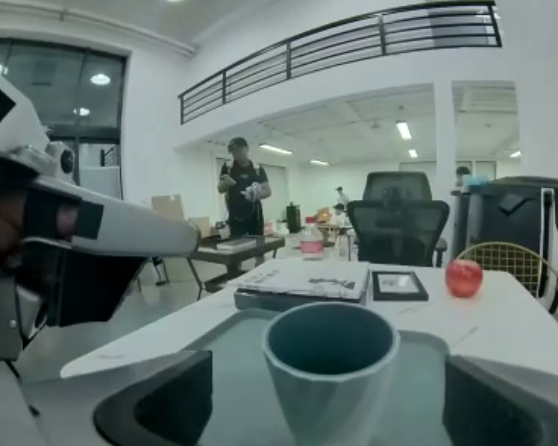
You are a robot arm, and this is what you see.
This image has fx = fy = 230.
The grey-blue cup at (331, 381) lies at a distance from the spot at pixel (267, 163) of about 22.6 ft.
The spot at pixel (222, 240) and the spot at pixel (152, 317) are 3.6 ft apart.
Taking depth into account, the spot at pixel (419, 188) and the spot at pixel (398, 229) are 0.8 ft apart.
